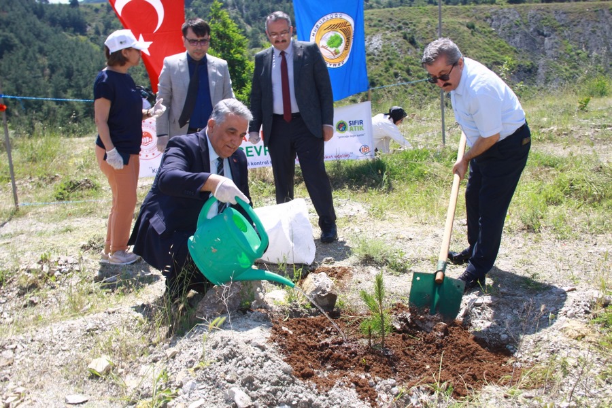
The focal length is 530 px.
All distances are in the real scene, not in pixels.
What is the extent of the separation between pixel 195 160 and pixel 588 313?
2.61m

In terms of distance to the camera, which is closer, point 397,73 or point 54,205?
point 54,205

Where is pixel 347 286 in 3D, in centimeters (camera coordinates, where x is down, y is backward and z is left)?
(58, -372, -30)

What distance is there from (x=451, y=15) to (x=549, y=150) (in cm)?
4503

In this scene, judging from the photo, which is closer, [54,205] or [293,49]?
[293,49]

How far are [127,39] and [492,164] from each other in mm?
2796

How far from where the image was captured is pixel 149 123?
747 cm

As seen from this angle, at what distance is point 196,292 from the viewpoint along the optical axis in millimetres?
3617

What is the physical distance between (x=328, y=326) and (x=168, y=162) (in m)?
1.39

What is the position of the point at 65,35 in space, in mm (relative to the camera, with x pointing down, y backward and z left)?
(-13560, -42188, 19290)

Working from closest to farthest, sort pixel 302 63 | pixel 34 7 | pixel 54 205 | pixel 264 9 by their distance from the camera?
pixel 302 63, pixel 54 205, pixel 34 7, pixel 264 9

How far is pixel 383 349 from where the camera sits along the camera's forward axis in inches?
116

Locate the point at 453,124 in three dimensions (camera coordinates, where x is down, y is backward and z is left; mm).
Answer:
(-1662, -11031, -3089)

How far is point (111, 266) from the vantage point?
14.4 feet

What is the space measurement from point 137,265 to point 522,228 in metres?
3.42

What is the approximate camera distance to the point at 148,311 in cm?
348

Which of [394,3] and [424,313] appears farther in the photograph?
[394,3]

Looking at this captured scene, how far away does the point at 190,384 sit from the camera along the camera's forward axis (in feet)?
8.26

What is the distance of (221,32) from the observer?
498 inches

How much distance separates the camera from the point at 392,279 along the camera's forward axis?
3916 millimetres

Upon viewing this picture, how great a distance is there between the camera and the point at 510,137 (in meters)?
3.45

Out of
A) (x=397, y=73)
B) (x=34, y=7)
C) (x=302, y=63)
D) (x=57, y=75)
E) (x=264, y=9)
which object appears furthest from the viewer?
(x=264, y=9)

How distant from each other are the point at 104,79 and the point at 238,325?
7.28ft
